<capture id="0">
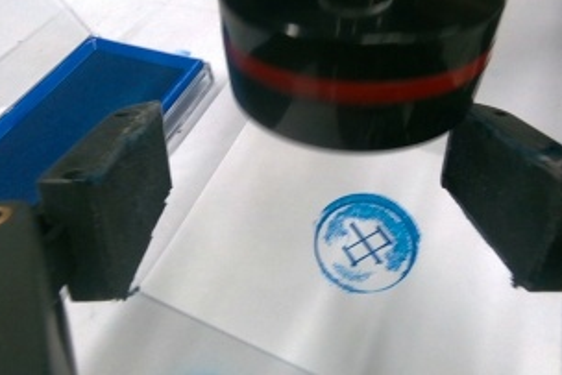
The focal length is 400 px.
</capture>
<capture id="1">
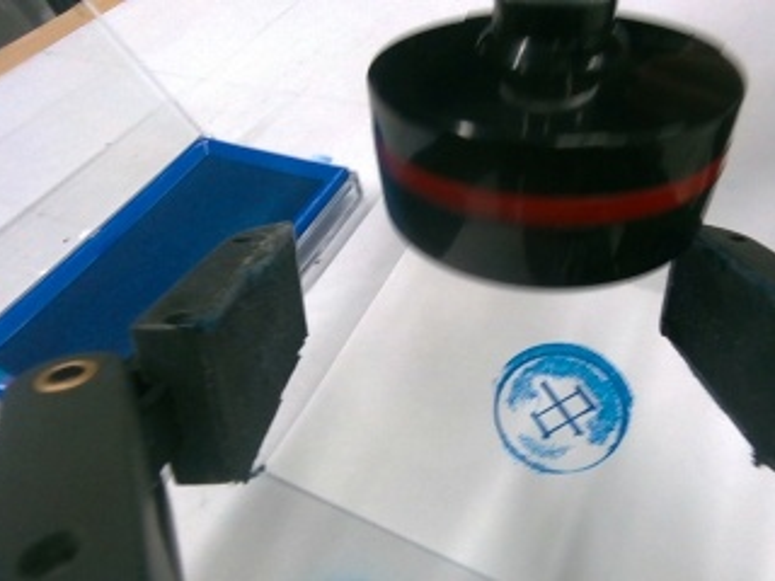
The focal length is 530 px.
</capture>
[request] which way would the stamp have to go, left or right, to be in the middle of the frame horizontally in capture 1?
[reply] left
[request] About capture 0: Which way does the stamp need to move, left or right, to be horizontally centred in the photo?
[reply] left
